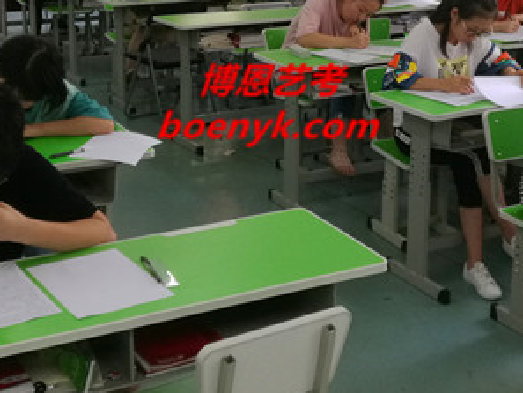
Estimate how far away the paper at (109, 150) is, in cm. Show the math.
Opposite edges: (69, 157), (160, 142)
Physical span ≈ 29.0 cm
Span in the image = √((160 − 69)² + (157 − 142)²) = 92 px
Focal length ≈ 960 px
Depth = focal length × physical span / span in the image = 960 × 29.0 / 92 = 302.6 cm
